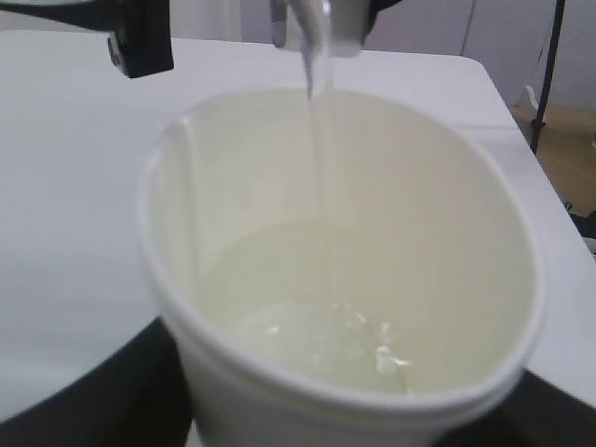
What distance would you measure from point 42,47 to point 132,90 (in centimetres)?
15.7

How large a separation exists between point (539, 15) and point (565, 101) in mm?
327

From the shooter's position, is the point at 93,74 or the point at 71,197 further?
the point at 93,74

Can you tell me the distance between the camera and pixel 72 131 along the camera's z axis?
0.349 m

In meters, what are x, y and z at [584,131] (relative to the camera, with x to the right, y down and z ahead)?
(0.840, -0.225, 1.357)

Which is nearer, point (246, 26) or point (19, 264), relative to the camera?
point (19, 264)

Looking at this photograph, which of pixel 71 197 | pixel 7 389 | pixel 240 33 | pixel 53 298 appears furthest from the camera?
pixel 240 33

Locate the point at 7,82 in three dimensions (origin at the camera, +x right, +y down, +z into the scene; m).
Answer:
(-0.260, -0.113, 0.413)

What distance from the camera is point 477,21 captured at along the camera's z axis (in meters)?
1.140

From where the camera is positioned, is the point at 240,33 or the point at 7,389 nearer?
the point at 7,389

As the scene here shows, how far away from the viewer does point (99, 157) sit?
32.1cm

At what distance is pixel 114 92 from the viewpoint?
404 millimetres

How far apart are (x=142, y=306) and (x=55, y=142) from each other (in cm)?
18.1

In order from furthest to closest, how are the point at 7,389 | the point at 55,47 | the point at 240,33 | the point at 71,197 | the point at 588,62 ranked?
the point at 588,62
the point at 240,33
the point at 55,47
the point at 71,197
the point at 7,389

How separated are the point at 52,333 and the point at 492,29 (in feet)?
4.036

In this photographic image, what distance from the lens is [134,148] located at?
1.090 ft

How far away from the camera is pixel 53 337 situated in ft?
0.679

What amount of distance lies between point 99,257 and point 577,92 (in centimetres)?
147.7

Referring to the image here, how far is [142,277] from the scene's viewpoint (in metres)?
0.234

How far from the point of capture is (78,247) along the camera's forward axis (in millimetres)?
252

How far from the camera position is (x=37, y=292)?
22.6cm

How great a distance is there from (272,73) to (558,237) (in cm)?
29.4

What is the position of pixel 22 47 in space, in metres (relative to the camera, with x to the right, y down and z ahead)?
(-0.288, -0.168, 0.483)
